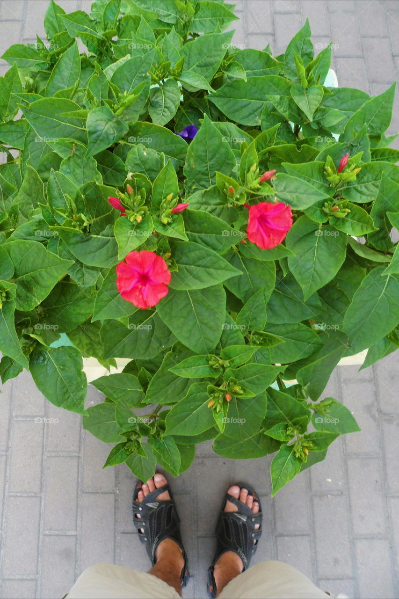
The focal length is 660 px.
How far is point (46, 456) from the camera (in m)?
1.46
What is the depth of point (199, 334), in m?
0.81
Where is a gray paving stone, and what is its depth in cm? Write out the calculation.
Location: (332, 536)
Edges: (328, 495), (335, 576)
Span in the image = sqrt((335 - 328)^2 + (576 - 495)^2) = 81 px
Real span: about 17.6 cm
Depth = focal length * real span / span in the image = 660 * 17.6 / 81 = 143.4 cm
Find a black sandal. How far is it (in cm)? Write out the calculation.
Location: (157, 523)
Edges: (138, 478), (184, 585)
Span in the image = sqrt((184 - 138)^2 + (585 - 478)^2) = 116 px
Real span: about 24.8 cm
Depth = focal length * real span / span in the image = 660 * 24.8 / 116 = 141.1 cm
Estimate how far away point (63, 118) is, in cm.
86.1
